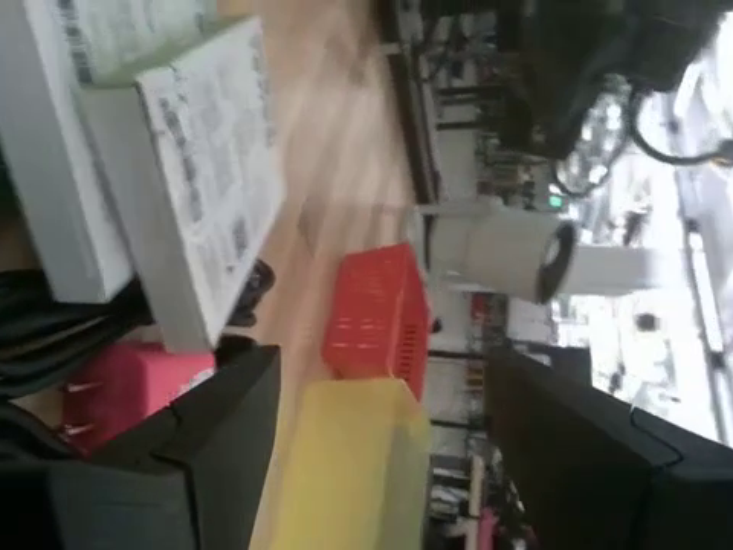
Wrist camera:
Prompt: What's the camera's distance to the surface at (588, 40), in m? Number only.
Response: 0.315

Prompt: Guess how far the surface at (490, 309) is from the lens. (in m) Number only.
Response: 3.935

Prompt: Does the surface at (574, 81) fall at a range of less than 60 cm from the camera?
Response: yes

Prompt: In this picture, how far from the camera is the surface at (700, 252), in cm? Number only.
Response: 396.2

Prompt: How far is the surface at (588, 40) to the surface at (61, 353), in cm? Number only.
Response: 33.3

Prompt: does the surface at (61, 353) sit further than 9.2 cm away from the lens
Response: yes

